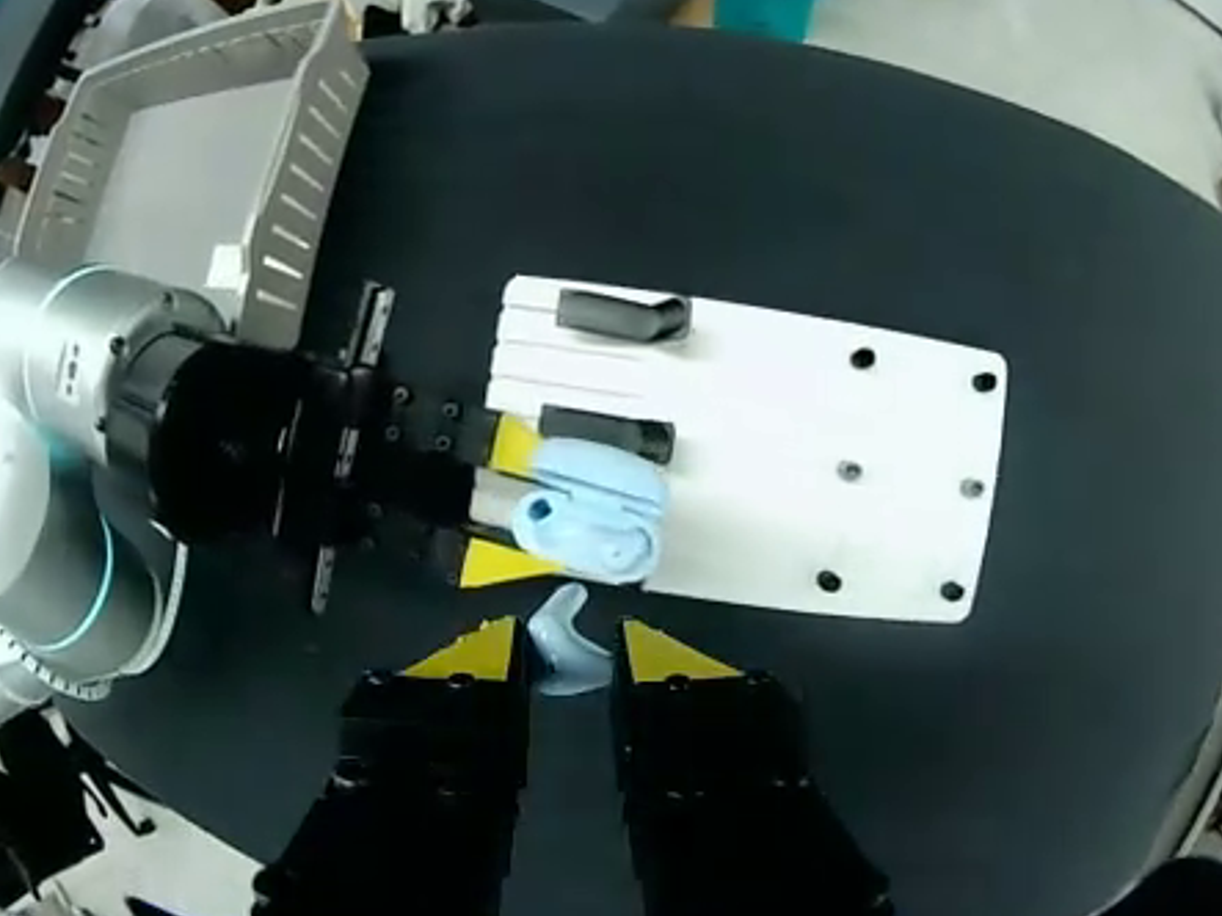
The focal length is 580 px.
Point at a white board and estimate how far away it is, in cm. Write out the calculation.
Pixel: (820, 467)
Edges: (717, 601), (762, 309)
Apparent span = √((762 − 717)² + (601 − 309)²) = 295 px
Actual span ≈ 15.9 cm
Depth = focal length × actual span / apparent span = 580 × 15.9 / 295 = 31.3 cm
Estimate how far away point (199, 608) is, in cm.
35.9
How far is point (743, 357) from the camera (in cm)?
29.9
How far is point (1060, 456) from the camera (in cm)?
26.8
